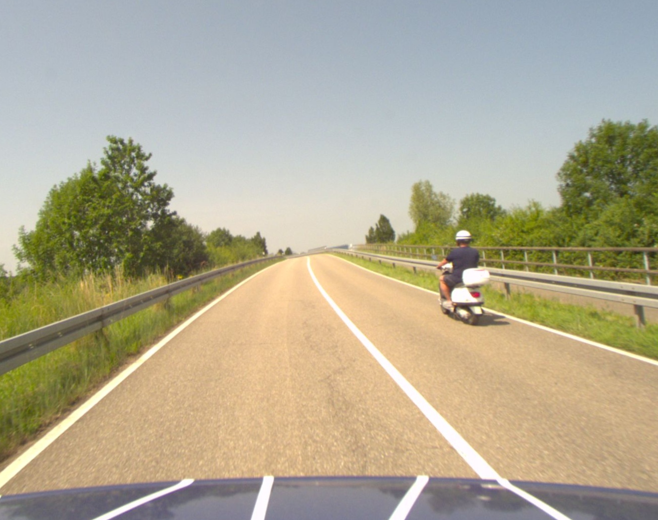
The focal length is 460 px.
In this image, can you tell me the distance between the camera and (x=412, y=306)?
11797 millimetres

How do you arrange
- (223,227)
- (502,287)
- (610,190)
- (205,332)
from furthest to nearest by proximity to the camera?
1. (223,227)
2. (610,190)
3. (205,332)
4. (502,287)

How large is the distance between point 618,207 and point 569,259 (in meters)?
2.37

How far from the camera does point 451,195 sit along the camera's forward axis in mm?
53829

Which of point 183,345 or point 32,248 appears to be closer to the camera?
point 183,345

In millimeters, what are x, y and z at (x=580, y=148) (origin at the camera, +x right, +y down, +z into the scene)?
(9750, -4475, 19605)

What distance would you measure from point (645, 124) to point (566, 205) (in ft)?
12.1

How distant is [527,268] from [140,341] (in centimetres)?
1678

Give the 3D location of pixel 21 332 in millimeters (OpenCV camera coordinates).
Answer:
(-4997, 1173, 6758)

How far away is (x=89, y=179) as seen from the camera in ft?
56.5

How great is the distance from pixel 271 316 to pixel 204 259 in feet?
61.7

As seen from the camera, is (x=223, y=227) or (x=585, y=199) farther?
(x=223, y=227)

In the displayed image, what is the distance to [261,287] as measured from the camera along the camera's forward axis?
18.4 m

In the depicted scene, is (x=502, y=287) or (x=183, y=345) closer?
(x=502, y=287)

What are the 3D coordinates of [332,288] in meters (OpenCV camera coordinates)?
(-0.06, 1.02, 16.71)

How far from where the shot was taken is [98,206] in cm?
1892

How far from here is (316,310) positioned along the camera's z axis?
1139cm

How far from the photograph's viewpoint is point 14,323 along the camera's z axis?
284 inches

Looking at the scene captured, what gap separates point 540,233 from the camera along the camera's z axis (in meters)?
20.6

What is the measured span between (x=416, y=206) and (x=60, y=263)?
40.8m

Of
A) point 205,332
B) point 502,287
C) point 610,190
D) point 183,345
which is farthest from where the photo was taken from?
point 610,190

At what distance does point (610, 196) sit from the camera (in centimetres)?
1788

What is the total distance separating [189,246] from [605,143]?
68.7 ft
